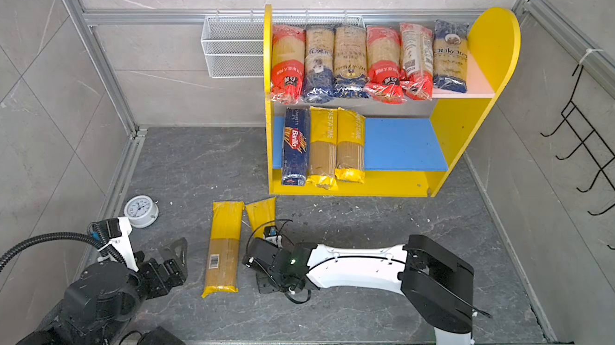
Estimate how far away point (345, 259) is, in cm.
56.1
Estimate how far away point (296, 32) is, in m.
0.833
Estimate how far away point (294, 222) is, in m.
0.979
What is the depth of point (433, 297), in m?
0.458
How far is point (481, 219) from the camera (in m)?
1.006
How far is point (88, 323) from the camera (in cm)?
40.6
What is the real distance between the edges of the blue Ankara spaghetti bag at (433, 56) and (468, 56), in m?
0.079
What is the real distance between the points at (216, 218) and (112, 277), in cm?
54.8
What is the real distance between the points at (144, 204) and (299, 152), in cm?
47.5
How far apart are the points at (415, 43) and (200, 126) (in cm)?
77.9
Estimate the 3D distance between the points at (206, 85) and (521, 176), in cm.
100.3
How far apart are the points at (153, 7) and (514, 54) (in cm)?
87.5
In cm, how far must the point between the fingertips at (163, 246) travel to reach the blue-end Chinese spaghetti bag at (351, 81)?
49.6
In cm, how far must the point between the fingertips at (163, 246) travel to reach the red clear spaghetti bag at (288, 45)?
51.7
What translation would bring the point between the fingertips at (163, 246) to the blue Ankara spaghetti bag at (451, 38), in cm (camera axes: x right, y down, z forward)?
63.3, -45.5, 19.1
